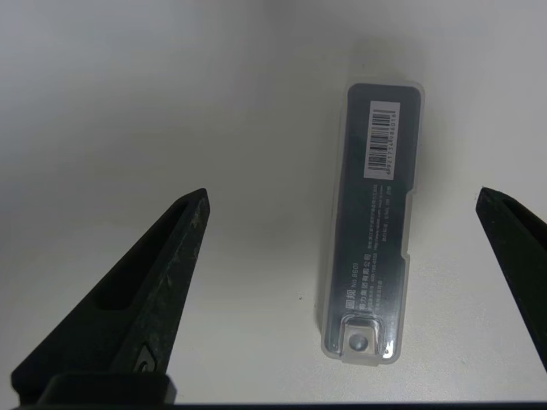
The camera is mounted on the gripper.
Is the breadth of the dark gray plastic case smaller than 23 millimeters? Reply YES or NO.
NO
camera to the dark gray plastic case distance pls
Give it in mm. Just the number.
167
